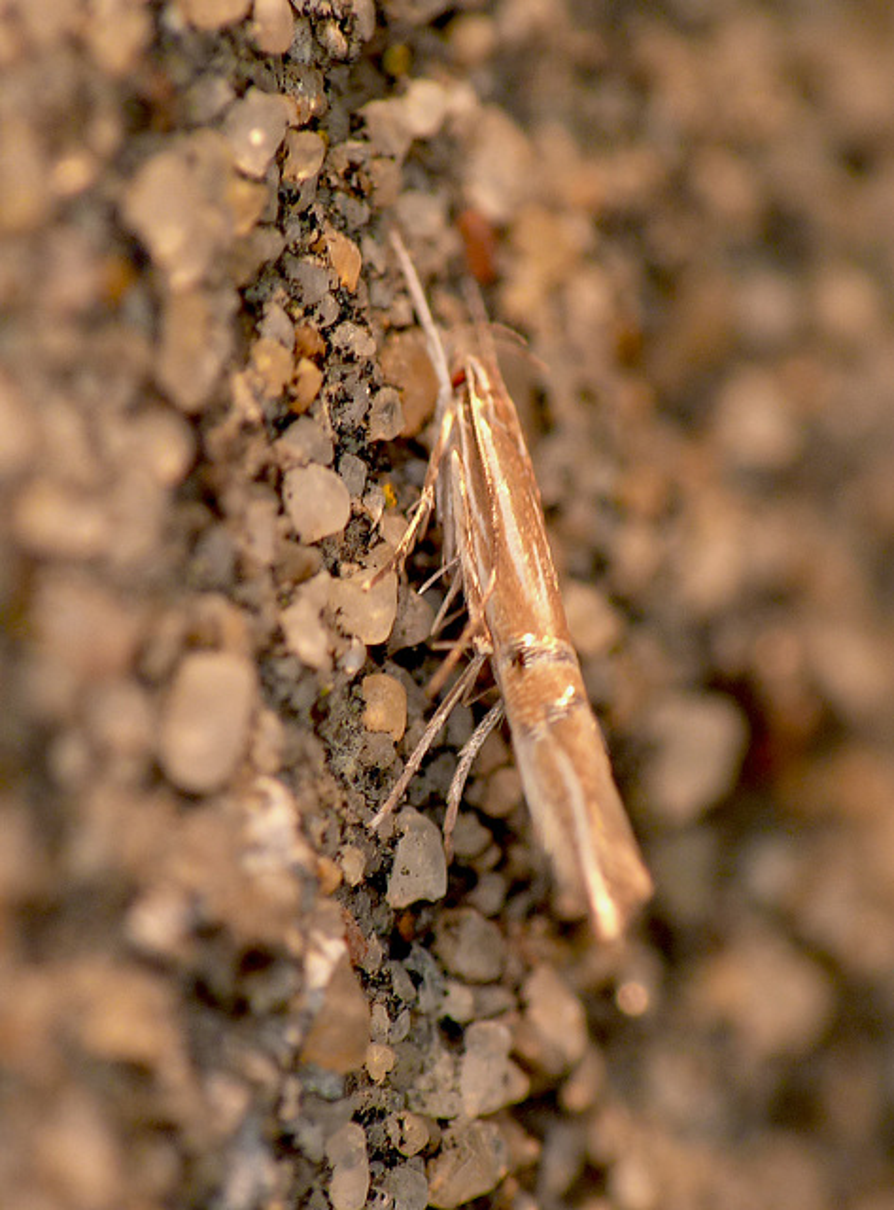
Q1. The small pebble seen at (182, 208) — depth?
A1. That's 0.8 inches.

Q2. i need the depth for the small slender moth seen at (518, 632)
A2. 1.0 inches from the camera.

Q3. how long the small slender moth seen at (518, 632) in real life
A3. It comes to about 0.5 inches.

